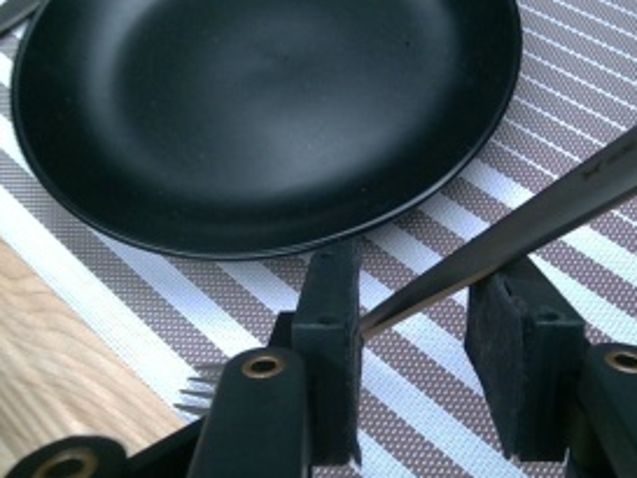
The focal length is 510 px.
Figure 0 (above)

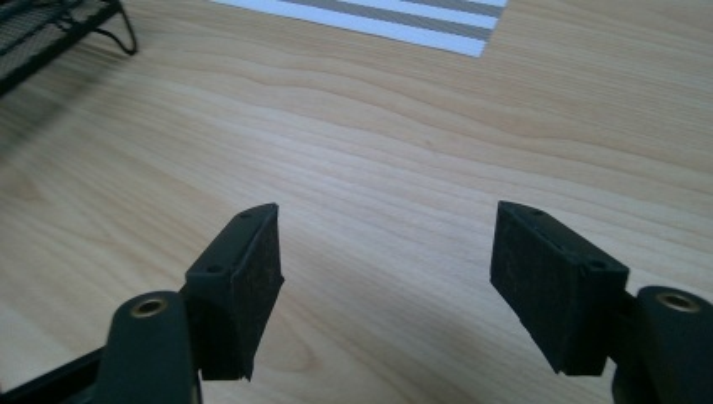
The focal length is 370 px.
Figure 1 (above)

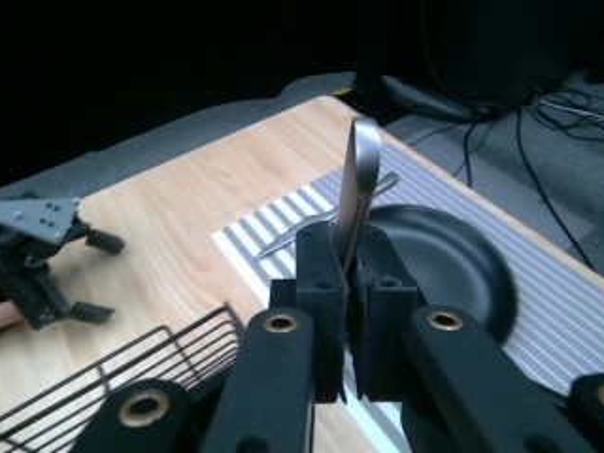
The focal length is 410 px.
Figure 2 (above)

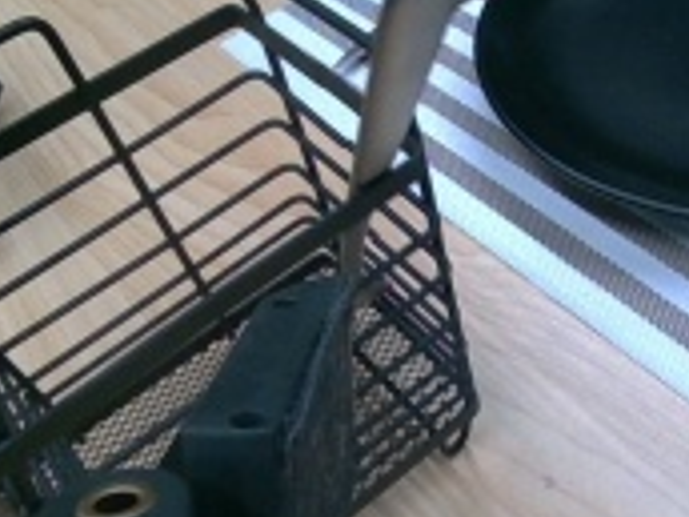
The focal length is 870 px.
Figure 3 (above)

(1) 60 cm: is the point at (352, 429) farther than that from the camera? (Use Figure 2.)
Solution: no
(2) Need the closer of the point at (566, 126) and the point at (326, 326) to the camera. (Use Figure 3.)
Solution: The point at (326, 326) is closer.
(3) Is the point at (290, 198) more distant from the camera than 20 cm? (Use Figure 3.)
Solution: yes
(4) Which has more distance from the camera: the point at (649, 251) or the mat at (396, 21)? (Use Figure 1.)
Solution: It's the mat at (396, 21).
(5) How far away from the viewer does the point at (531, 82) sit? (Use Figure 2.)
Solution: It's roughly 165.5 cm from the lens.
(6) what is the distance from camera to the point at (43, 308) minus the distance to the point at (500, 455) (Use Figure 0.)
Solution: 4.9 cm more distance.
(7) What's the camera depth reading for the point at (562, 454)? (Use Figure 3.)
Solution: Looks like 25.8 cm.
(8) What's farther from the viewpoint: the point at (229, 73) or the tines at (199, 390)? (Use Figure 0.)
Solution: The more distant is the point at (229, 73).
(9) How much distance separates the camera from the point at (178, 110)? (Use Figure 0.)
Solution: Approximately 23.1 cm.
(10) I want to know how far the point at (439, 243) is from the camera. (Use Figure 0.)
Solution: About 19.4 cm from the camera.
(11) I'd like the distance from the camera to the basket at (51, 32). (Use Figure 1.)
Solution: 18.8 cm from the camera.
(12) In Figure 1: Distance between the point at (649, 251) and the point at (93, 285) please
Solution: approx 21.2 cm
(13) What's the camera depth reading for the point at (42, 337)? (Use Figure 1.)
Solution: It's 13.6 cm away.
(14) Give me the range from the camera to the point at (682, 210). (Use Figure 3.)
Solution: About 26.9 cm.
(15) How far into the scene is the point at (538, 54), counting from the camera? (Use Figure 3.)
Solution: Around 35.8 cm.
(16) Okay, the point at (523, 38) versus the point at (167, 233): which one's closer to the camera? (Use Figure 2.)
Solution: Should be the point at (167, 233).
